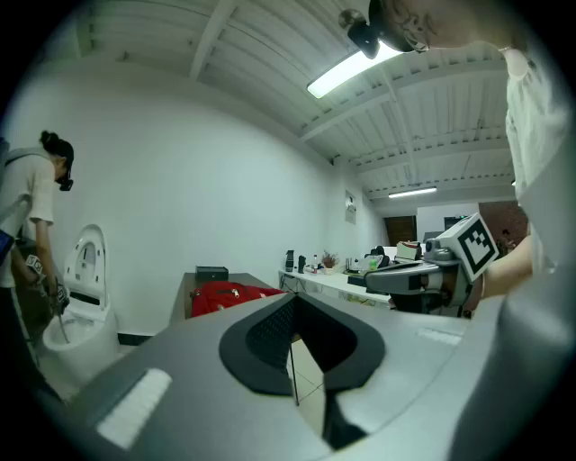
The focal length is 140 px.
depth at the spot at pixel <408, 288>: 136 millimetres
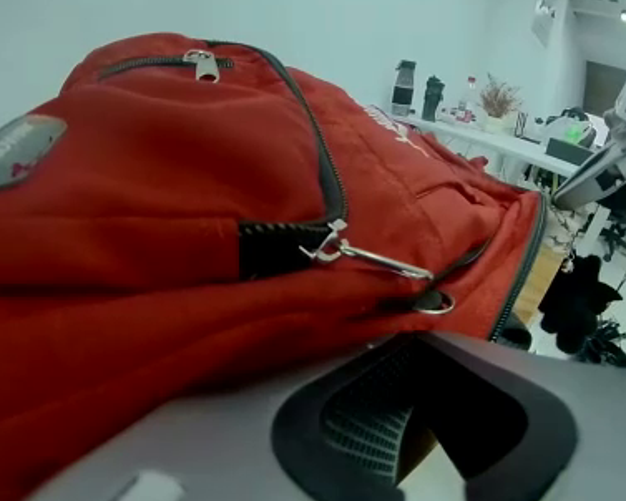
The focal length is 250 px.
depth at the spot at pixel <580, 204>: 165 millimetres
